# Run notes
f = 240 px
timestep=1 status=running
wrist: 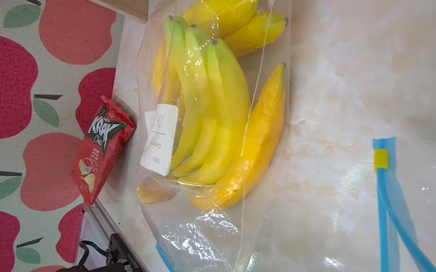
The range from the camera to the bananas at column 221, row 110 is 8.7 inches.
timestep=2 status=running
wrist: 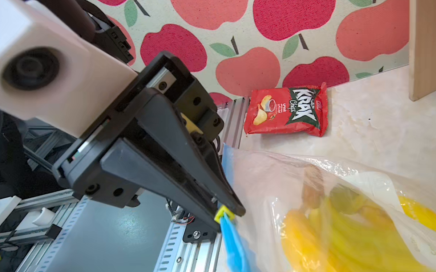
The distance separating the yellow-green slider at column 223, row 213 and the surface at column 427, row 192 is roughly 13.9 inches.
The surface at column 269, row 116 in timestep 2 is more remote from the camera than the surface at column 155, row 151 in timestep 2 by 15.9 inches.
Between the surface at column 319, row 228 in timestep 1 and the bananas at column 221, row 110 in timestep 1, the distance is 5.3 inches.
